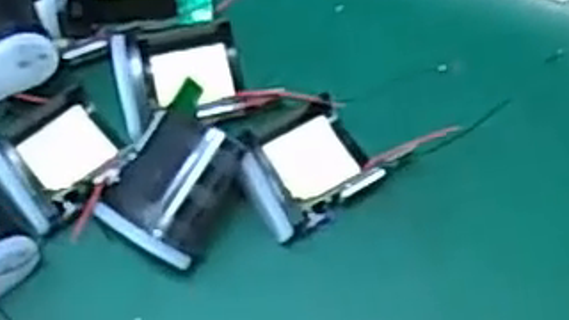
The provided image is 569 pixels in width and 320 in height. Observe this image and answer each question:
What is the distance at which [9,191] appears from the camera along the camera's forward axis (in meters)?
0.329

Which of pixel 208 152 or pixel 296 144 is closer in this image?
pixel 208 152

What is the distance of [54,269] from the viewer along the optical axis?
1.086 feet

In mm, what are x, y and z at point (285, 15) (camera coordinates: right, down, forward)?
(0, -51, 375)

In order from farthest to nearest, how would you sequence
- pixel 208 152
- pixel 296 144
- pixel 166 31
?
pixel 296 144 > pixel 166 31 > pixel 208 152

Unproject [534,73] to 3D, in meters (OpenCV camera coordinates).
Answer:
(0.084, -0.029, 0.365)

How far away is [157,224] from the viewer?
317mm

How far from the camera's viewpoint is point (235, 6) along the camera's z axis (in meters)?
0.375

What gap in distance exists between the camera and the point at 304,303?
0.337m

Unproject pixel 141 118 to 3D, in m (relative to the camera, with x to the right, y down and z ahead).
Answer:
(-0.046, -0.013, 0.345)

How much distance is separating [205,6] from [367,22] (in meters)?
0.057

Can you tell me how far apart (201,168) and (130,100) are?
0.042 metres

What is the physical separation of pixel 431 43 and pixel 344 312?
97 mm

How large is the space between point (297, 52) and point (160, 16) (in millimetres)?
49

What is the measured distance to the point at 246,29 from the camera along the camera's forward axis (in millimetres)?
372

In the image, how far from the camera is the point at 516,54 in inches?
14.42

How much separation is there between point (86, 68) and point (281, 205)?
8.7 cm

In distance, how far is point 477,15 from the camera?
1.220ft

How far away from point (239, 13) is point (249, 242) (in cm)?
8.5

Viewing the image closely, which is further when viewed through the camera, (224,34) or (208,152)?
(224,34)

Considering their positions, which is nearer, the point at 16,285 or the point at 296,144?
the point at 16,285

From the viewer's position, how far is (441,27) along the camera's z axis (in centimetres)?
37.2

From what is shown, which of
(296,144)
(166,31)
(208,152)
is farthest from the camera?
(296,144)
